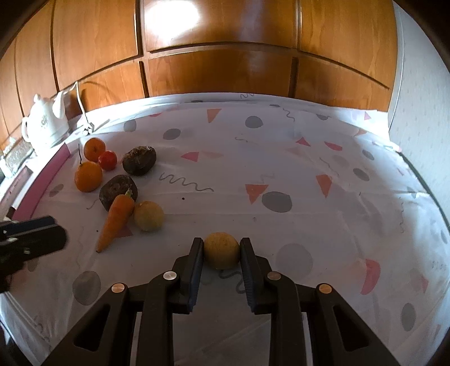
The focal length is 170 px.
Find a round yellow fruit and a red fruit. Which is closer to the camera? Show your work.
Round yellow fruit: at (222, 252), depth ~ 10.6 cm
Red fruit: at (108, 159), depth ~ 19.6 cm
Depths: 10.6 < 19.6
Answer: round yellow fruit
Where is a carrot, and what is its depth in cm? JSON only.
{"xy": [121, 210], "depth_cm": 12.5}
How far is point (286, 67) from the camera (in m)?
0.322
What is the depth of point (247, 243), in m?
0.108
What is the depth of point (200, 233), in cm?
13.8
